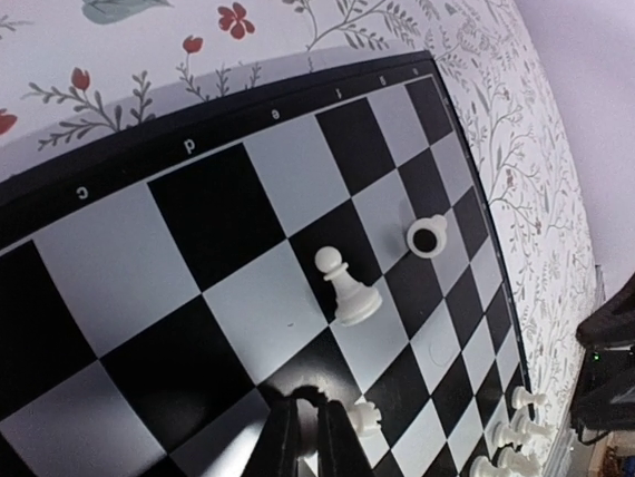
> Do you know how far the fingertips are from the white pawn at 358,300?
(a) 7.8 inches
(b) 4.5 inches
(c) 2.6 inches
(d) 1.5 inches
(d) 1.5 inches
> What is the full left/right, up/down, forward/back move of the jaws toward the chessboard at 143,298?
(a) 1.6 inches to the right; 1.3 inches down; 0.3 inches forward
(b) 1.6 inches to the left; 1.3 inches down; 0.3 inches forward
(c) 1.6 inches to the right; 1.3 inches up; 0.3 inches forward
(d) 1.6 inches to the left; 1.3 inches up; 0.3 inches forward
(d) 1.6 inches to the left; 1.3 inches up; 0.3 inches forward
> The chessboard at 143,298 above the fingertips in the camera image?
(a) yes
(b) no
(a) yes
